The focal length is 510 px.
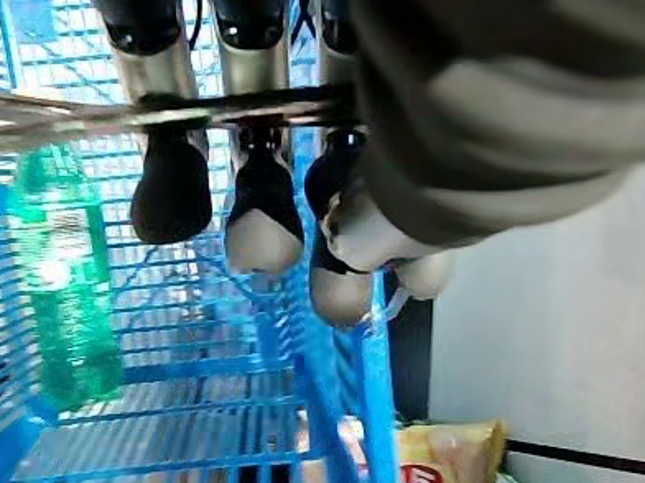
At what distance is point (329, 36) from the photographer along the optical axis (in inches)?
4.89

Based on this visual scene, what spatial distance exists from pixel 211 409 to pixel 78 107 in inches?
11.08

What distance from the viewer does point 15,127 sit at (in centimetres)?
12.1

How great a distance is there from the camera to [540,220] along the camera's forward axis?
83 millimetres

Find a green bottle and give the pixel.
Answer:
(63,273)

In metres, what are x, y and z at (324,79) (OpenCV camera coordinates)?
(0.000, -0.039, 0.128)

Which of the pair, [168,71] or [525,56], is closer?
[525,56]

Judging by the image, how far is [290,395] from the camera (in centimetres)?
36.8

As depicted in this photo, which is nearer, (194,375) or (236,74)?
(236,74)

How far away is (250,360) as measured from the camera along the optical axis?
402mm

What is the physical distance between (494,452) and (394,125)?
1.957ft

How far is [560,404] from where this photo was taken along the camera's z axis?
606 millimetres

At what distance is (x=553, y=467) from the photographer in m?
0.60

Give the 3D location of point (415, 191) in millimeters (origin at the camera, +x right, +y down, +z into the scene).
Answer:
(14, -7, 79)

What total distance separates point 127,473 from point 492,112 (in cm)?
30.0

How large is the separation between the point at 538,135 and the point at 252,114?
0.07 m

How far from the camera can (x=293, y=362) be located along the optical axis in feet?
1.30

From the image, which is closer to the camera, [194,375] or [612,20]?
[612,20]
